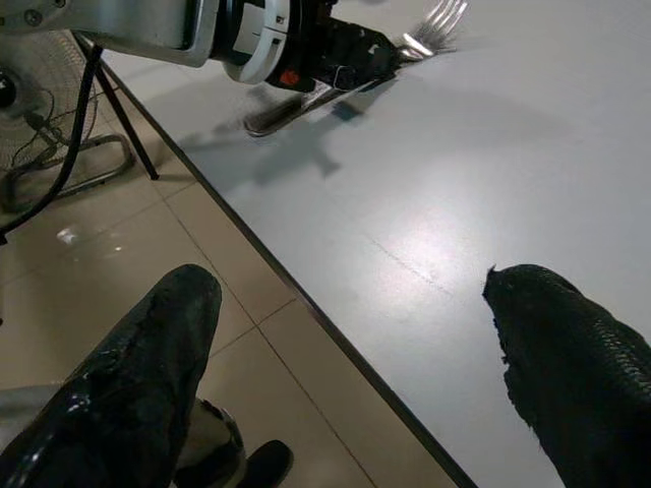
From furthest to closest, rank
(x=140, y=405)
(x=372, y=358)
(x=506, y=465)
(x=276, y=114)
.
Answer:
(x=276, y=114)
(x=372, y=358)
(x=506, y=465)
(x=140, y=405)

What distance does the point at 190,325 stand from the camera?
81 mm

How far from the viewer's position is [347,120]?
252mm

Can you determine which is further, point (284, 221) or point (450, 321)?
point (284, 221)

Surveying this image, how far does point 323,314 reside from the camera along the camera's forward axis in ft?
0.604

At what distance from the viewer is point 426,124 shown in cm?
24.0

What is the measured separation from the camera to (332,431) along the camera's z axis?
0.821 metres

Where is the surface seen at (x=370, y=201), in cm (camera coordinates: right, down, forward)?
(2.2, -2.1, 21.4)

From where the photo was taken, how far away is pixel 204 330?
88 millimetres

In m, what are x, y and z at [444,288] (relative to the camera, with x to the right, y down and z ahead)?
(0.051, 0.020, 0.181)

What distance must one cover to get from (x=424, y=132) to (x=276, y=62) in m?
0.091

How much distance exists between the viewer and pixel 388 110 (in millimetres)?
251

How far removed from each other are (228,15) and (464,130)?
0.138 meters

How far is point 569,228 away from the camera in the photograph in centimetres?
18.6

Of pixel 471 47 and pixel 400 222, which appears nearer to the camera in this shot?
pixel 400 222

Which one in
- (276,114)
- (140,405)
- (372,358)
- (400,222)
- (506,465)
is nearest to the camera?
(140,405)

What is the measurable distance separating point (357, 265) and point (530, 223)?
0.083 metres

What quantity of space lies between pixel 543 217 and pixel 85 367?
0.191 meters

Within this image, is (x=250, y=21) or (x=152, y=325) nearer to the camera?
(x=152, y=325)

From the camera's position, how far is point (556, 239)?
18.3cm

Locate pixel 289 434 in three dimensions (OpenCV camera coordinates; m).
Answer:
(-0.078, 0.386, 0.825)

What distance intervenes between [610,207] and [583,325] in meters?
0.150

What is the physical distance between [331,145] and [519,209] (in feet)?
0.356
